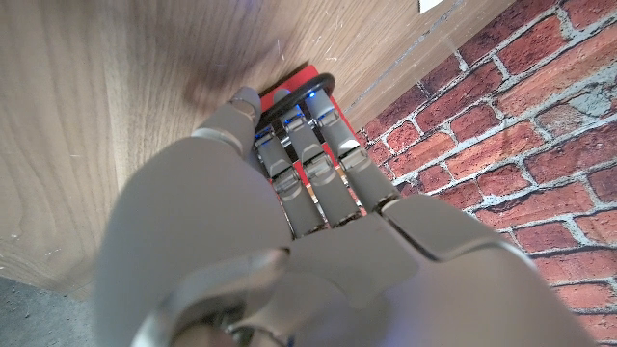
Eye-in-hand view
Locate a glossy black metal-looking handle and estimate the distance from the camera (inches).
column 308, row 89, 5.7 in
